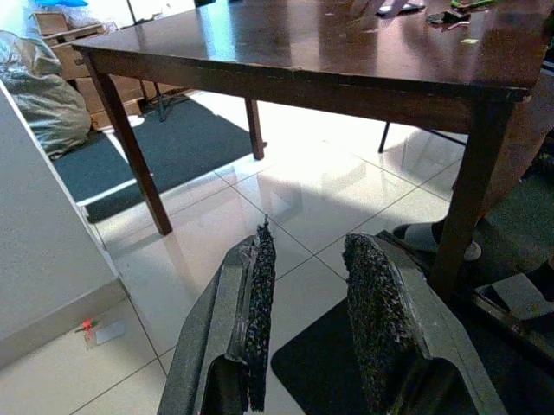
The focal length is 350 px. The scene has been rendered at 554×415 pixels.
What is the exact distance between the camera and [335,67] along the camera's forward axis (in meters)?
0.51

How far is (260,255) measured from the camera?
0.302ft

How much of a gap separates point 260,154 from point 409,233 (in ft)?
2.40

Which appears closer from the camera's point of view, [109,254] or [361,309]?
[361,309]

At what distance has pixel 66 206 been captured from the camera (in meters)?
0.87

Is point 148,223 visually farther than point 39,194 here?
Yes

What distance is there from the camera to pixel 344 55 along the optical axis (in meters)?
0.56

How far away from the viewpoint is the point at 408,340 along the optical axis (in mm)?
69

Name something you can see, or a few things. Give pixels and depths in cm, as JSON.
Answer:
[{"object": "dark clutter", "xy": [446, 16], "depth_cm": 66.4}]

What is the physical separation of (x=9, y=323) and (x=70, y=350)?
0.16 metres

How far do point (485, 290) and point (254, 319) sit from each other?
1.00 meters

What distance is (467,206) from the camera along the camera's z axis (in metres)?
0.50

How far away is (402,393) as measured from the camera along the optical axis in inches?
2.96

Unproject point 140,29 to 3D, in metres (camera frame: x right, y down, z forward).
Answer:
(-0.395, -0.497, 0.965)

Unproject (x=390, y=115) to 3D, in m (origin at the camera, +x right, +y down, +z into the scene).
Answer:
(0.158, -0.132, 0.503)

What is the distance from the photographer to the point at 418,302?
0.07 metres

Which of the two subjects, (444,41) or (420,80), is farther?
(444,41)

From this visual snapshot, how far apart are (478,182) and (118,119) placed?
91.7 centimetres
